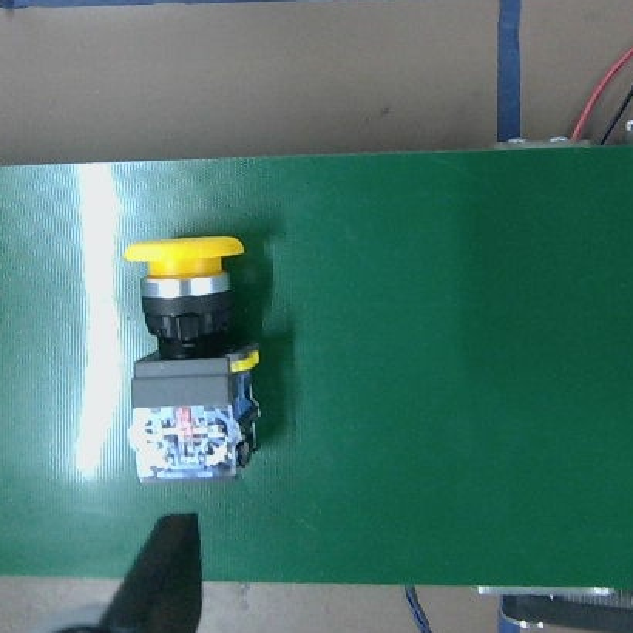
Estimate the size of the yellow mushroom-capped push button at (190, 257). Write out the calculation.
Physical size ≈ 3.3 cm
Edge pixels: (125, 257), (226, 257)
Size in the image = 226 − 125 = 101 px
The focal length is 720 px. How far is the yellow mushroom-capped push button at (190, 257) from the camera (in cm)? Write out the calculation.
Depth = focal length × physical size ÷ size in the image = 720 × 3.3 ÷ 101 = 23.5 cm
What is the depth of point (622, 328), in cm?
24.9
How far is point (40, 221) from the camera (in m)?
0.27
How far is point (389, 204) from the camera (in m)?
0.26
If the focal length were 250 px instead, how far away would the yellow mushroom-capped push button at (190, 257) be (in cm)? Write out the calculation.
Depth = focal length × physical size ÷ size in the image = 250 × 3.3 ÷ 101 = 8.2 cm
